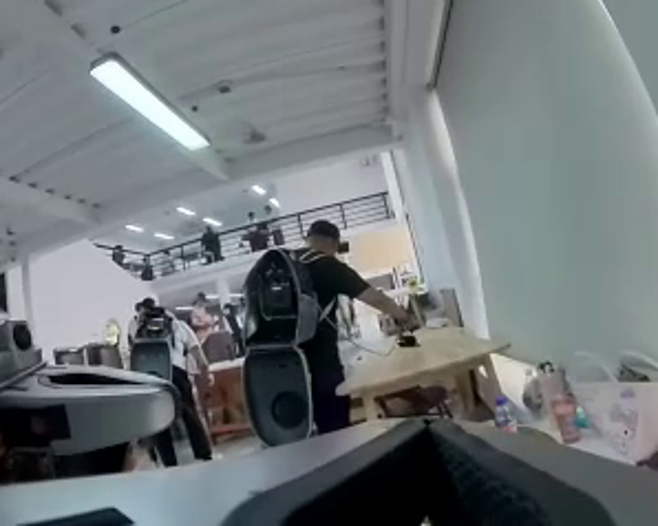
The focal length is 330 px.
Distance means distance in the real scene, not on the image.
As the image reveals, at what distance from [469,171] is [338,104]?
167.6cm

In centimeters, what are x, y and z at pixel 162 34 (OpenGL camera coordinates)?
(-112.5, 139.7, -185.9)

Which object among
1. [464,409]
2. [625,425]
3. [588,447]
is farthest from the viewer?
[464,409]

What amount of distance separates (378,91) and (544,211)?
2316 mm

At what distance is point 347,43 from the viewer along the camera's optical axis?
222.2 cm

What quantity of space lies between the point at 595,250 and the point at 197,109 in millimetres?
3045

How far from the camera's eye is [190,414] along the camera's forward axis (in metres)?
2.800

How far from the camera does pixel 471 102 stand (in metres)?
1.628

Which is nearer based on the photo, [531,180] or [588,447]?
[588,447]

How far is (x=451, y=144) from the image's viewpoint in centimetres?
221.5

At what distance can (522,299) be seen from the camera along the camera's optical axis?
1.535 m

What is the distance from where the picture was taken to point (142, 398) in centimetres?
17.4

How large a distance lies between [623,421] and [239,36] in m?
2.828

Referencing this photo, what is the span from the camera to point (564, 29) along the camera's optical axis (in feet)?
2.266

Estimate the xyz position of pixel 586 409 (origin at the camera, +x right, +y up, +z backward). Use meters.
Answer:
(0.849, -0.526, -0.860)

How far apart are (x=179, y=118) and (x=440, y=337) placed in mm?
2355

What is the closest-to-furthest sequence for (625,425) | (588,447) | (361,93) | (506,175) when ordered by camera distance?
(625,425)
(588,447)
(506,175)
(361,93)

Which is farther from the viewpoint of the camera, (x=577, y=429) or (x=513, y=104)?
(x=513, y=104)

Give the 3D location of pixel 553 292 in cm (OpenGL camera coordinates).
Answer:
(93.3, -13.3, -118.6)

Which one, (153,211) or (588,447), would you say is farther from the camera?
(153,211)

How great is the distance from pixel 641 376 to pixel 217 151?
3899mm

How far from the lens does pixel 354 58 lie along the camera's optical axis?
2420 mm

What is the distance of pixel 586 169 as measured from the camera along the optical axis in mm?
791
